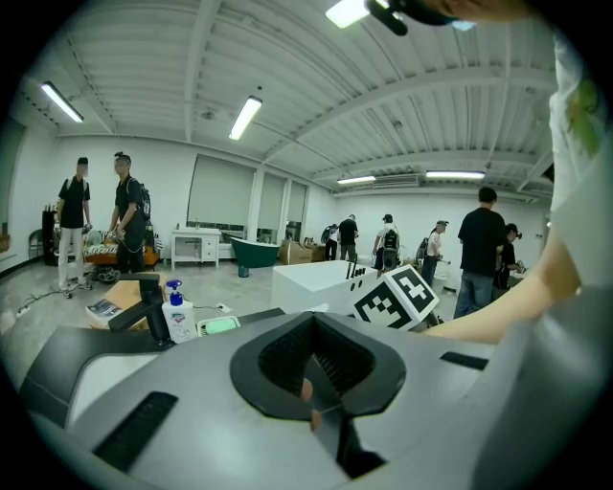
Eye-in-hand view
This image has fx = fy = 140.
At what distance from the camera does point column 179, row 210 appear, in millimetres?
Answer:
2600
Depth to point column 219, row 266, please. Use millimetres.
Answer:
2901
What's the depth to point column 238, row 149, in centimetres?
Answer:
288.5
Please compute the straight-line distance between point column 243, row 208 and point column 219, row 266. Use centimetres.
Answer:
166.1
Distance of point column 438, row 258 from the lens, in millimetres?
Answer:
2179
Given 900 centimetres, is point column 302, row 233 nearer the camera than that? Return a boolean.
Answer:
true
